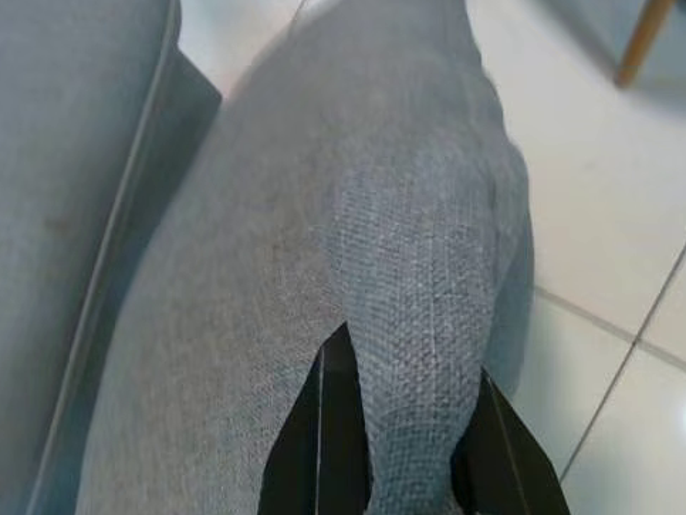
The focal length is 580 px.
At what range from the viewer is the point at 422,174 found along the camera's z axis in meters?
0.108

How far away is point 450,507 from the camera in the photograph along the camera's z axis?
0.069 m

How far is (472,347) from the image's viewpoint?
7.9cm

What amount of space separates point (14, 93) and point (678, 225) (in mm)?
691

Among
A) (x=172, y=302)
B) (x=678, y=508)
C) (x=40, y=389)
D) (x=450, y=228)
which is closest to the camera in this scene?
(x=450, y=228)

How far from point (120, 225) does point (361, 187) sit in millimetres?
416

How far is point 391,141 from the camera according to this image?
0.124m

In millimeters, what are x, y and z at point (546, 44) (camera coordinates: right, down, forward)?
(265, -277, 752)

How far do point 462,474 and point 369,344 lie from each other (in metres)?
0.021

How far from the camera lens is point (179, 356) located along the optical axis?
0.582 feet

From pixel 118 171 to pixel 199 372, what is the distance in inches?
13.73

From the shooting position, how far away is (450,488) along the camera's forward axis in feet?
0.230

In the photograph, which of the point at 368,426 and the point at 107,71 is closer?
the point at 368,426

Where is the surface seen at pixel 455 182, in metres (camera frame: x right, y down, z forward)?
(0.021, -0.014, 0.108)

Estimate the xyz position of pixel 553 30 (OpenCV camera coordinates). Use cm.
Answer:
(27.5, -29.6, 75.4)

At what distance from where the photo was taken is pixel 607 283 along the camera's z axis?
671 mm

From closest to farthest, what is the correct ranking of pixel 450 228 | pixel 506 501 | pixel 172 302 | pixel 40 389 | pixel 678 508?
pixel 506 501 < pixel 450 228 < pixel 172 302 < pixel 40 389 < pixel 678 508

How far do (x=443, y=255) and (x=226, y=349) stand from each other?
8.6 cm

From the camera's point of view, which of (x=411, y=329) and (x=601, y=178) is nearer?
(x=411, y=329)

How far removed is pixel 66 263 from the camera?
436 millimetres

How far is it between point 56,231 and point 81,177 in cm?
4.6

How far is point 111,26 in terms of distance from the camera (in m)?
0.478

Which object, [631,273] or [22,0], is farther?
[631,273]
